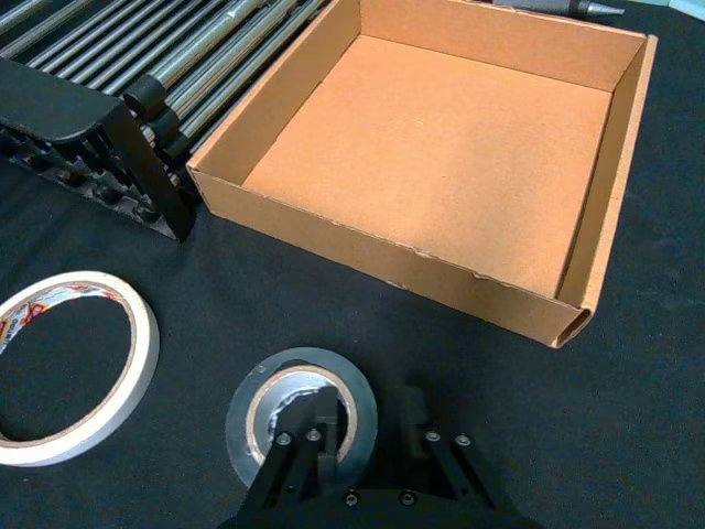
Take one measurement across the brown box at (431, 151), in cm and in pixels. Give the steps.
Real size: about 20.2 cm
Edges: (236, 107), (622, 196)
Size in the image = sqrt((622 - 236)^2 + (196 - 107)^2) = 396 px
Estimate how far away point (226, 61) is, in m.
0.230
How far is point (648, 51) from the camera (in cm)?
24.7
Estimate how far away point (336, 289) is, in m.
0.224
